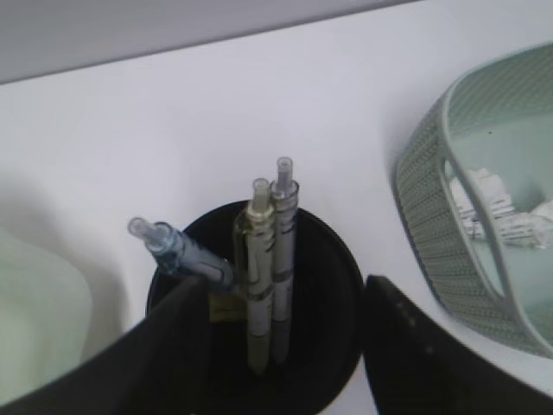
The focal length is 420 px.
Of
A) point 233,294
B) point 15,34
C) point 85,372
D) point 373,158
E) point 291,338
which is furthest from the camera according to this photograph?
point 373,158

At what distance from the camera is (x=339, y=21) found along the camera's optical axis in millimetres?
307

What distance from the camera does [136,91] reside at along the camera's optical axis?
27.1 centimetres

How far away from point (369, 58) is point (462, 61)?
72 millimetres

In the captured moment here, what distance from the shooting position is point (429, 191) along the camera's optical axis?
0.725 ft

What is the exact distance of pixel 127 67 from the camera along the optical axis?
0.27 metres

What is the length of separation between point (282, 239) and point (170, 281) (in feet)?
0.14

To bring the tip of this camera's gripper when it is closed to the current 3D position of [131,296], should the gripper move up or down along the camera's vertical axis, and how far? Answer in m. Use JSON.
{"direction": "down", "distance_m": 0.024}

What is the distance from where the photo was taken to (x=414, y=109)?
0.30 m

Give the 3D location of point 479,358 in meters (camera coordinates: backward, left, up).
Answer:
(-0.079, -0.037, -0.030)

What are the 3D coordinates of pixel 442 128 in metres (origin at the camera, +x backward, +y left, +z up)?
(-0.193, -0.075, 0.029)

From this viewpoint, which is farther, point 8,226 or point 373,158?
point 373,158

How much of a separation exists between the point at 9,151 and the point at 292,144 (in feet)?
0.56

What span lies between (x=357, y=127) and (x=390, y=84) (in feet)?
0.14

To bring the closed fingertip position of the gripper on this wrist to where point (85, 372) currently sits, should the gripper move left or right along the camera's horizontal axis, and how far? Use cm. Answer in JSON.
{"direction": "left", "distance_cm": 3.5}

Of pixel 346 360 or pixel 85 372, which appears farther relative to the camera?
pixel 346 360

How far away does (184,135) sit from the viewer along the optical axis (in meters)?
0.27

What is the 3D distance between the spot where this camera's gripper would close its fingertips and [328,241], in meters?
0.06

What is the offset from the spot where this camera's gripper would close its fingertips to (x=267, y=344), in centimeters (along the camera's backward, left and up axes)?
(-8.4, 0.7, -3.8)

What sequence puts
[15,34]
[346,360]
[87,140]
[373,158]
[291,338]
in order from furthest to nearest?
1. [373,158]
2. [87,140]
3. [15,34]
4. [291,338]
5. [346,360]

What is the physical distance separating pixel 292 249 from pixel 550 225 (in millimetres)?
181

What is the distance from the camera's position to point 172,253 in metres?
0.14

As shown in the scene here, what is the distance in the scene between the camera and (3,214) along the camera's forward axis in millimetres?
242

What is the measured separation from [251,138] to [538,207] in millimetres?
180

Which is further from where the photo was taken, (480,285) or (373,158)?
(373,158)

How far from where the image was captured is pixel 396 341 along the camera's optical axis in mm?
91

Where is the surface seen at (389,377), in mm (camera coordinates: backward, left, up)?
(-96, -25, -42)
